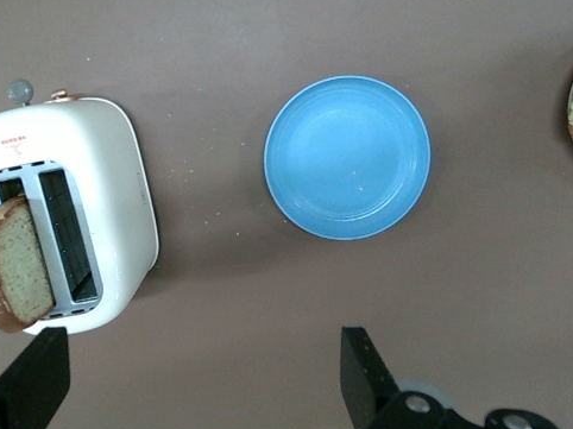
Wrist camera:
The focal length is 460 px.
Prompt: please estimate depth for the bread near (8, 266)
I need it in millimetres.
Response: 381 mm.

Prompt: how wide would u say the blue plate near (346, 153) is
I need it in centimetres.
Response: 19.9 cm.

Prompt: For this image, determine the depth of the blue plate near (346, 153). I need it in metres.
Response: 0.568 m.

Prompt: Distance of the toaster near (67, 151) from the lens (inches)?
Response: 16.3 in.

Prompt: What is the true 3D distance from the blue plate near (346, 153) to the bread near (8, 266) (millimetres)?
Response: 387 mm.

